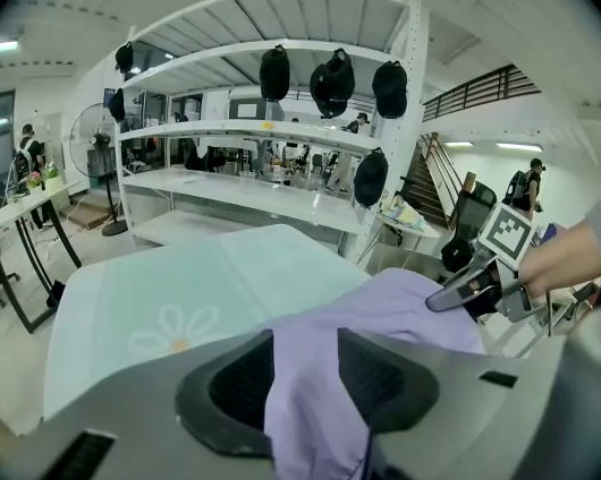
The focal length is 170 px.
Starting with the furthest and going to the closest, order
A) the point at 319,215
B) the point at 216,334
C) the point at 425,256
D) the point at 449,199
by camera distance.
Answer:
the point at 449,199
the point at 425,256
the point at 319,215
the point at 216,334

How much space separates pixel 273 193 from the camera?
1.134m

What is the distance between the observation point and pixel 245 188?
1.121 metres

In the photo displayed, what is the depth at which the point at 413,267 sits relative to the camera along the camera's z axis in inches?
61.44

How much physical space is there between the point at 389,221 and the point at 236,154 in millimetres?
3066

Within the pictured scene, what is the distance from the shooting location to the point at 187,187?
95.8 centimetres

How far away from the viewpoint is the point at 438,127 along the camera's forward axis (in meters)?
3.654

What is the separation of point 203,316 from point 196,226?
151.7 cm

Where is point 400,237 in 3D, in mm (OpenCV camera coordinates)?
(997, -36, 1554)

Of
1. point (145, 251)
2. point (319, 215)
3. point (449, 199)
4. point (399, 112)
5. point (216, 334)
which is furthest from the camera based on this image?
point (449, 199)

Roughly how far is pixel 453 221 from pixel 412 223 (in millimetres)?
3597

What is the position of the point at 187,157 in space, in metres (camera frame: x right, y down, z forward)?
(-1.528, -1.134, 1.974)

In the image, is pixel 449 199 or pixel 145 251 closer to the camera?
pixel 145 251

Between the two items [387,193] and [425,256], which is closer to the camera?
[387,193]

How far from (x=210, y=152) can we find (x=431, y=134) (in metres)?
5.938

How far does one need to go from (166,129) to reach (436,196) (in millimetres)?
5001

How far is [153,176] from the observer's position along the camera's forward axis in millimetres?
1143

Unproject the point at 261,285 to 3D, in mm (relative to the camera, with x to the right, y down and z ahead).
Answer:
(-75, 88, 314)

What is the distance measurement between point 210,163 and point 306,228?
160.4 centimetres

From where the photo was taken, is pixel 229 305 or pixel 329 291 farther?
pixel 329 291

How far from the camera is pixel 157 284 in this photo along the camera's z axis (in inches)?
10.14

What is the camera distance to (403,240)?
1558mm

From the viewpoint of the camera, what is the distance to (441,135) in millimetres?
3731
